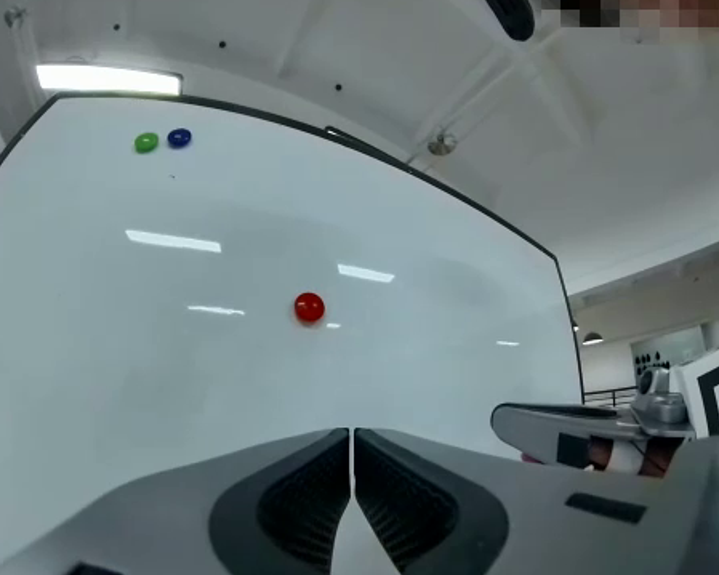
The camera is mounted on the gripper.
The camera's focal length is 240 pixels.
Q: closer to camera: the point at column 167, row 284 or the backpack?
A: No backpack in view, so I can't say.
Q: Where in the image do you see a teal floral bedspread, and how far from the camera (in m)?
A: I don't see any teal floral bedspread in this image.
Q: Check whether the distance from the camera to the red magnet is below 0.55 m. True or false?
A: true
